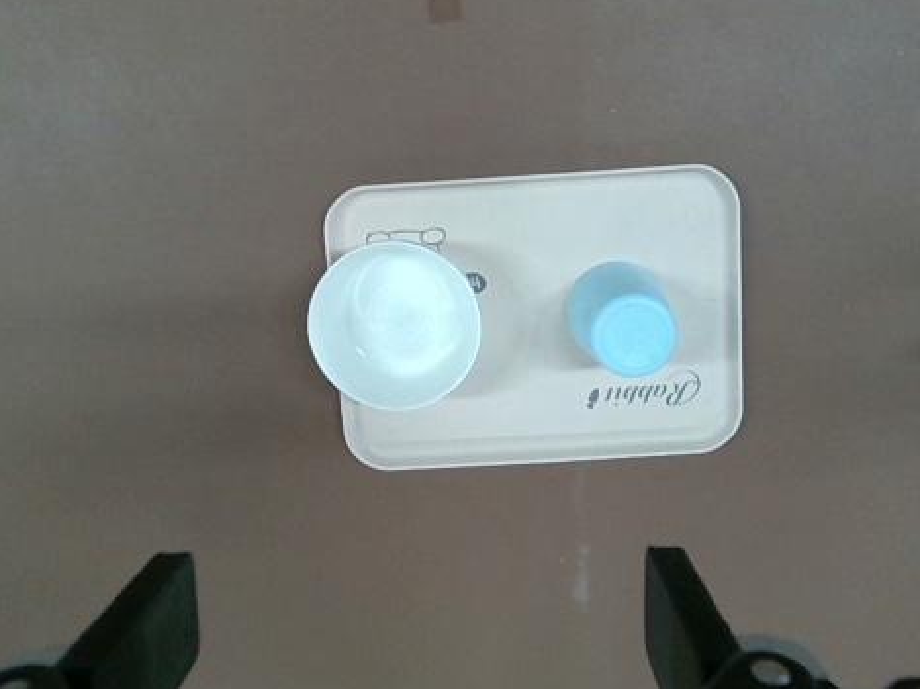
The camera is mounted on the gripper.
[request] If you measured straight from the cream tray @ x=701, y=210 to the white bowl @ x=392, y=323 with a ruler, what would you get (cm)? Roughly is fine.
[reply] ~24cm
[request] Determine whether the white bowl is narrower than 20cm.
[reply] Yes
[request] In this picture, how far from the camera is the light blue cup (cm)? Roughly is fine.
[reply] ~48cm
